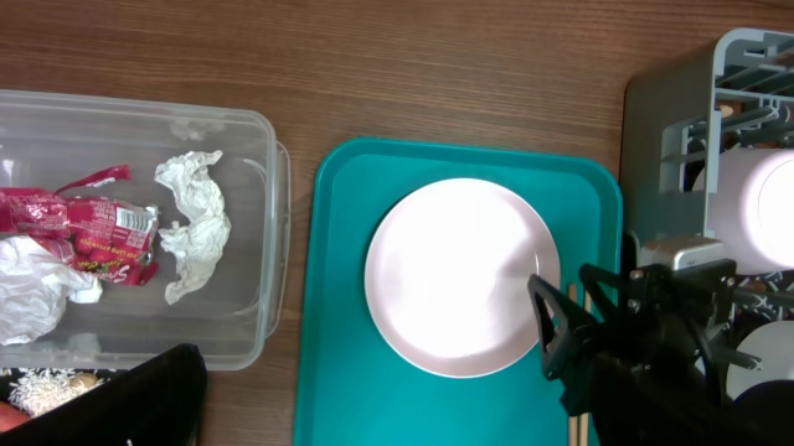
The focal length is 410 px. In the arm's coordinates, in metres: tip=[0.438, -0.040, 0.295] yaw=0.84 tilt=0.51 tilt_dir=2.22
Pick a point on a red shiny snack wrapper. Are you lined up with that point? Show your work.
Red shiny snack wrapper: pixel (94, 231)
Going straight down, the gripper lands at: (364, 274)
Offset right in the image ~ -0.237 m
Offset up in the image ~ 0.037 m
Image right, in the arm's axes = (cos(yaw), sin(yaw)) = (cos(0.84), sin(0.84)) = (0.667, 0.745)
Image up, in the arm's axes = (-sin(yaw), cos(yaw)) = (-0.745, 0.667)
Move = offset right * image right + offset up * image up = -0.237 * (0.667, 0.745) + 0.037 * (-0.745, 0.667) = (-0.186, -0.152) m
Goal = tip + move = (0.438, -0.040) + (-0.186, -0.152) = (0.252, -0.192) m
Length of the move = sqrt((-0.186)**2 + (-0.152)**2) = 0.240 m
Lined up (within 0.02 m)? 0.240 >= 0.02, so no
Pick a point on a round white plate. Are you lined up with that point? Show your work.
Round white plate: pixel (462, 245)
Going straight down, the gripper lands at: (364, 274)
Offset right in the image ~ 0.095 m
Offset up in the image ~ 0.026 m
Image right, in the arm's axes = (cos(yaw), sin(yaw)) = (cos(0.84), sin(0.84)) = (0.667, 0.745)
Image up, in the arm's axes = (-sin(yaw), cos(yaw)) = (-0.745, 0.667)
Move = offset right * image right + offset up * image up = 0.095 * (0.667, 0.745) + 0.026 * (-0.745, 0.667) = (0.044, 0.088) m
Goal = tip + move = (0.438, -0.040) + (0.044, 0.088) = (0.482, 0.048) m
Length of the move = sqrt(0.044**2 + 0.088**2) = 0.098 m
Lined up (within 0.02 m)? 0.098 >= 0.02, so no
